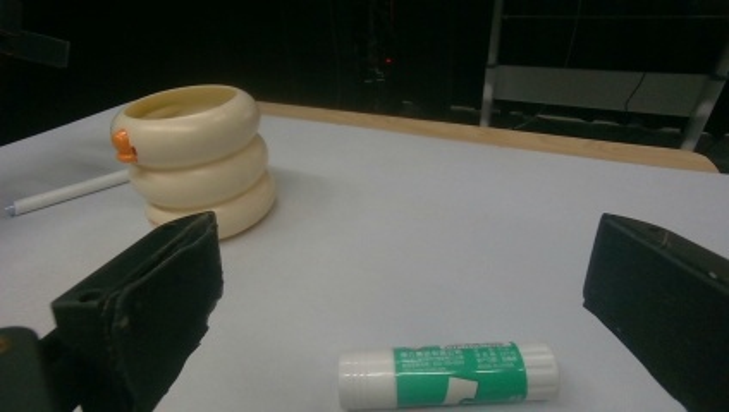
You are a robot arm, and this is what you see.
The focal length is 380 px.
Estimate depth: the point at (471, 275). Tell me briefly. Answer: 24.3cm.
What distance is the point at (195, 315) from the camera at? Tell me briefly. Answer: Depth: 7.8cm.
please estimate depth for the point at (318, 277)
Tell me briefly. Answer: The point at (318, 277) sits about 25.1cm away.
